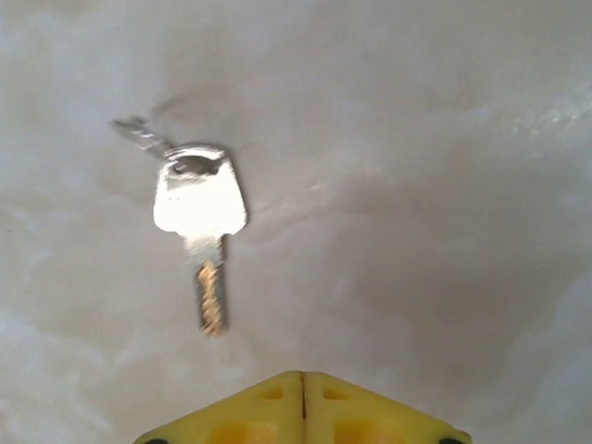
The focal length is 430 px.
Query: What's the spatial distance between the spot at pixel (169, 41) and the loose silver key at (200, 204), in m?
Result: Around 0.040 meters.
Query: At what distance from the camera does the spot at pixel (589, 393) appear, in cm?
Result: About 9.5 centimeters from the camera.
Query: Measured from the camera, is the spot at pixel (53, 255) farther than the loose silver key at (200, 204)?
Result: yes
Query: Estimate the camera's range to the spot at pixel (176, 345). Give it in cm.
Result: Roughly 12.6 centimeters from the viewpoint.
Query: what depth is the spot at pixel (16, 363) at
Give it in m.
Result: That's 0.150 meters.
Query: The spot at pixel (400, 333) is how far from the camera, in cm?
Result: It's roughly 10.4 centimeters from the lens.
